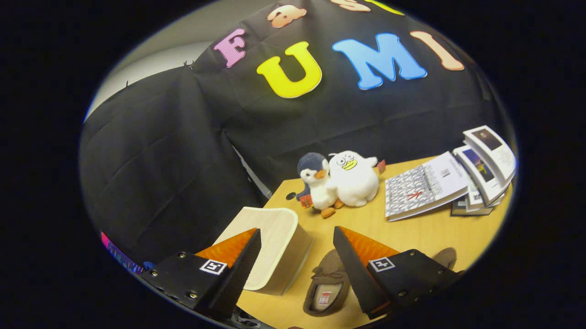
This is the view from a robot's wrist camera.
[request] Distance of the desk at (412, 233) from the lens in centimetres? Just the number.
[reply] 27.9
[request] Distance of pixel (223, 201) from the lens in centimetres? Just the number.
[reply] 95.1
[request] Distance of pixel (188, 202) from the lens in centimetres? Just the number.
[reply] 76.7
[request] Distance of pixel (187, 131) from the lens in centimetres? Just the number.
[reply] 80.5
[request] Distance of pixel (319, 90) from the lens in centimetres? Just the number.
[reply] 61.8
[request] Distance of pixel (301, 111) from the lens in centimetres? Just the number.
[reply] 72.4
